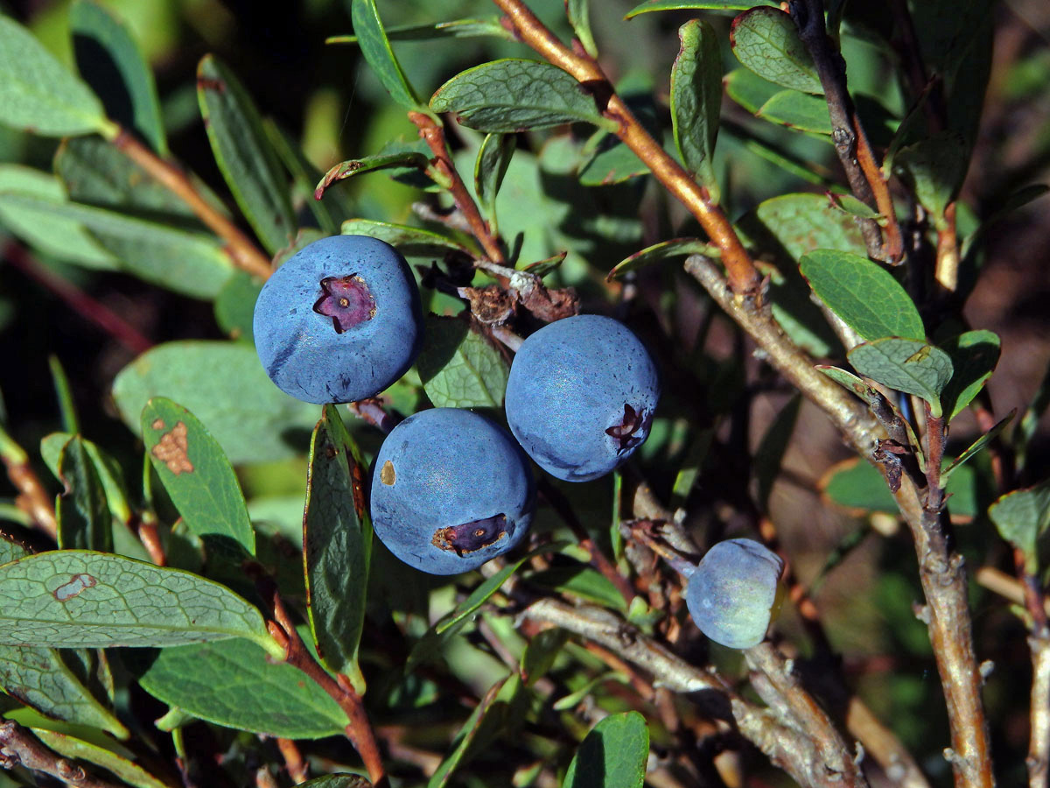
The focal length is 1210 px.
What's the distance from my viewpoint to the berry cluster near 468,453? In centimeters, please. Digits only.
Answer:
6.1
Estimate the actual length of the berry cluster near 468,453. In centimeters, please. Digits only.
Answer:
3.0
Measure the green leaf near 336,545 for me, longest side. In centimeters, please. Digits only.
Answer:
1.5
